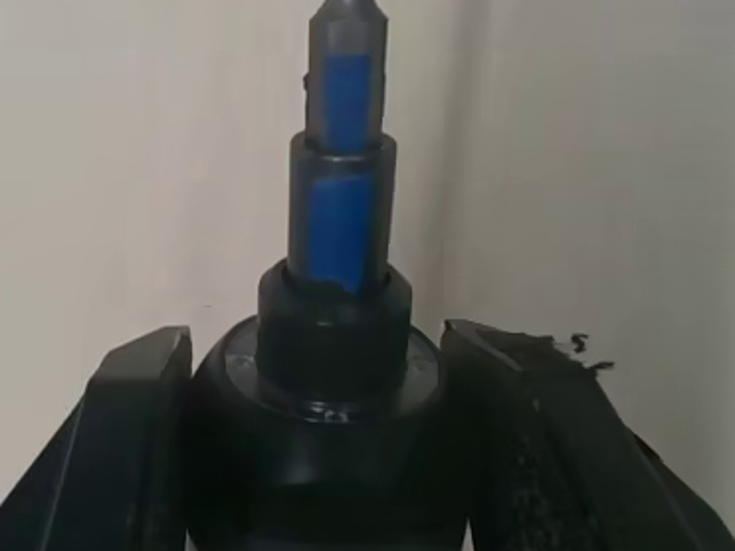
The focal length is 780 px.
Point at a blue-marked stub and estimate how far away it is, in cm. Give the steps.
Position in the image: (339, 230)
Endpoints: (337, 281), (343, 176)
Apparent span = sqrt((343 - 337)^2 + (281 - 176)^2) = 105 px
Real span ≈ 1.0 cm
Depth = focal length * real span / apparent span = 780 * 1.0 / 105 = 7.4 cm
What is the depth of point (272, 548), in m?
0.077
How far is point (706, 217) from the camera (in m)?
0.146
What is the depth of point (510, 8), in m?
0.173
